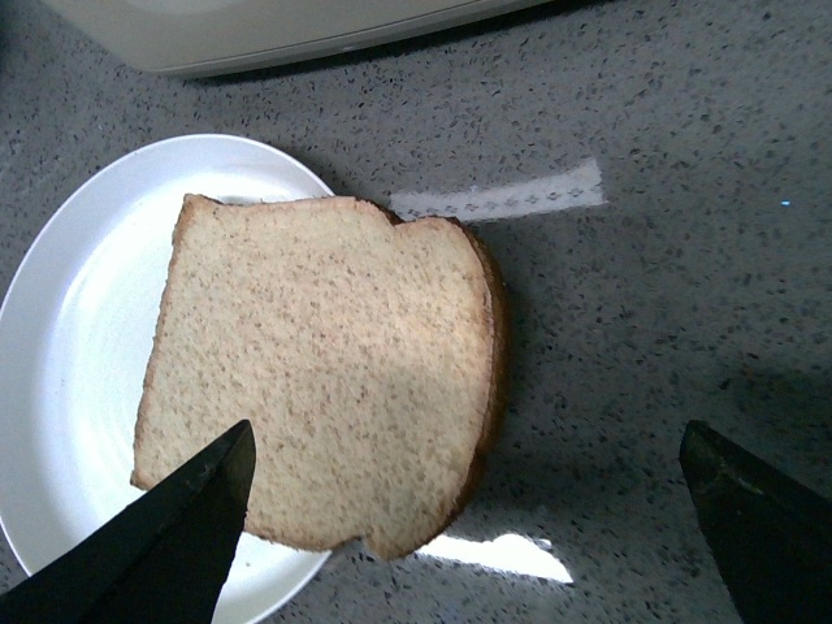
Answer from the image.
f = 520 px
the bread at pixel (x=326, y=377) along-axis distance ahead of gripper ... 4.6 cm
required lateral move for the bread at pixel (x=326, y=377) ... Left
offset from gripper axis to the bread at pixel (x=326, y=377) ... Left 3.4 cm and down 2.0 cm
